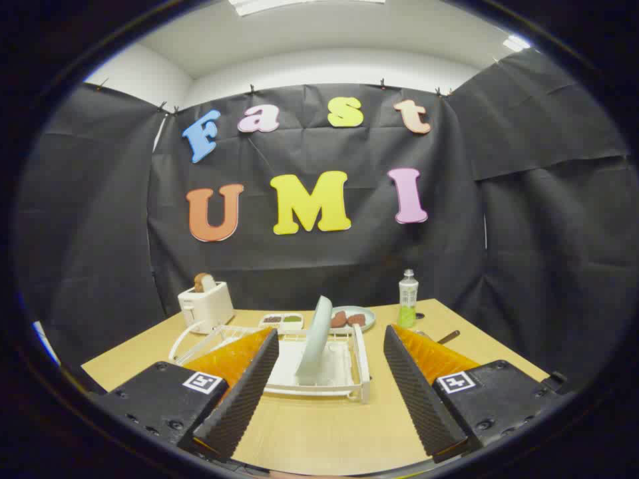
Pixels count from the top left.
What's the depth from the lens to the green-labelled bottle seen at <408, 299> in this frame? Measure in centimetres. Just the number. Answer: 59
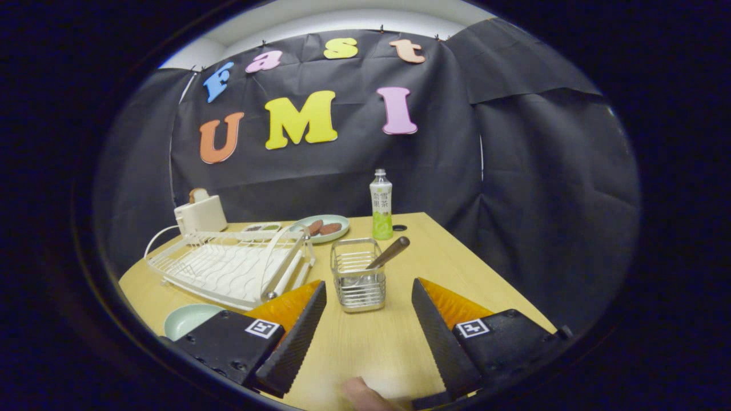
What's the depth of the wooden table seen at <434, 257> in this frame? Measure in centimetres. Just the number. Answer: 39
